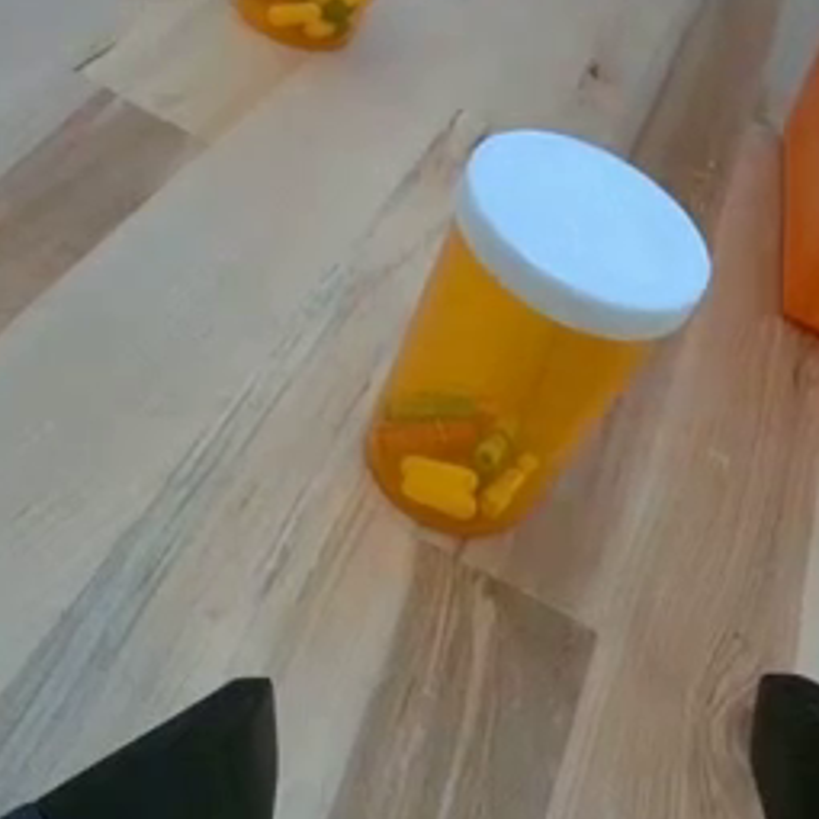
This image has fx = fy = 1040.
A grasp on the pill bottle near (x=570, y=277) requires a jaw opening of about 3.8 centimetres.
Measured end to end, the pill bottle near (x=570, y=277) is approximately 7.6 centimetres.
